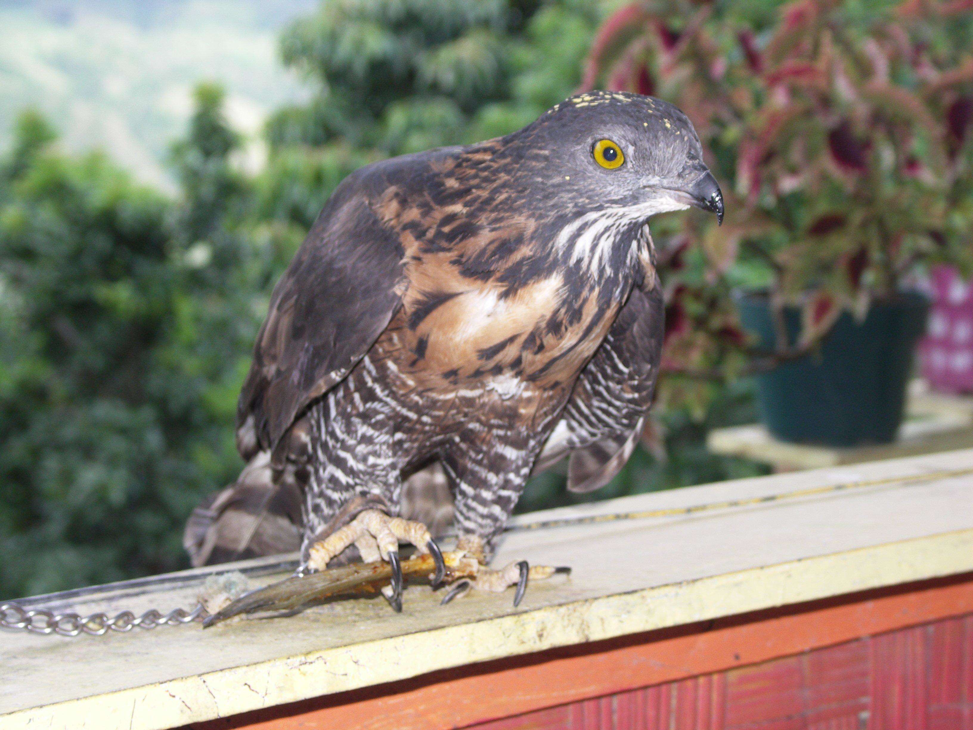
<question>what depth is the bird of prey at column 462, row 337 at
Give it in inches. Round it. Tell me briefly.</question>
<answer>Looks like 27 inches.</answer>
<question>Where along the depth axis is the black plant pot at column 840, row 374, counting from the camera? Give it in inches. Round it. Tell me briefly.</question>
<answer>That's 49 inches.</answer>
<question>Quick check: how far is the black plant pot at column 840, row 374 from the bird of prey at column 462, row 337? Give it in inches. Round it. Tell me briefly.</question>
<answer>They're about 25 inches apart.</answer>
